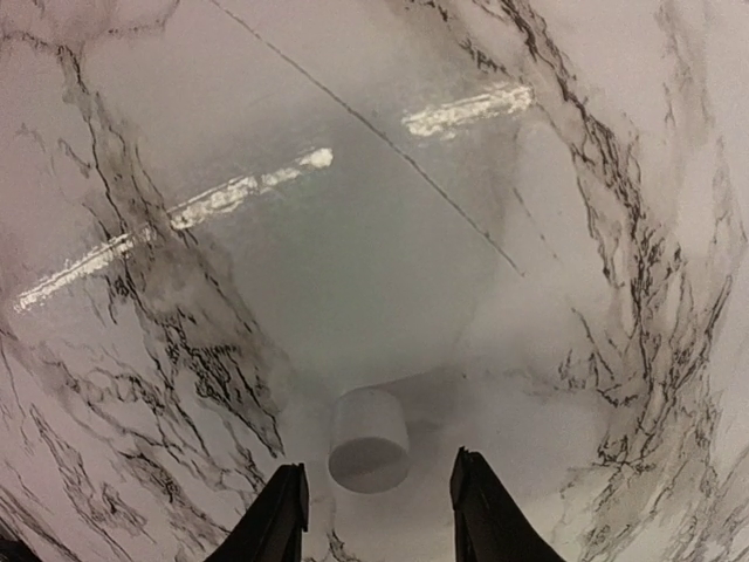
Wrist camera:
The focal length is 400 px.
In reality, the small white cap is 1.8 centimetres wide.
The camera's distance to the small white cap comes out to 8.7 centimetres.
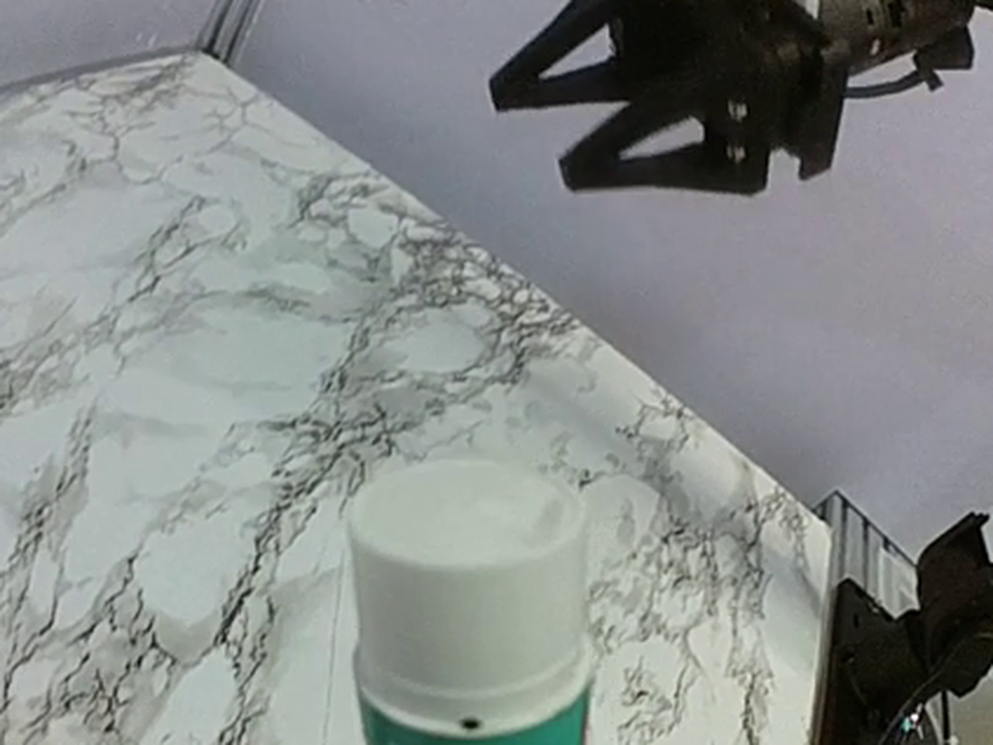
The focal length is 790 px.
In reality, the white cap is 1.6 centimetres wide.
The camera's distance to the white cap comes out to 5.2 centimetres.
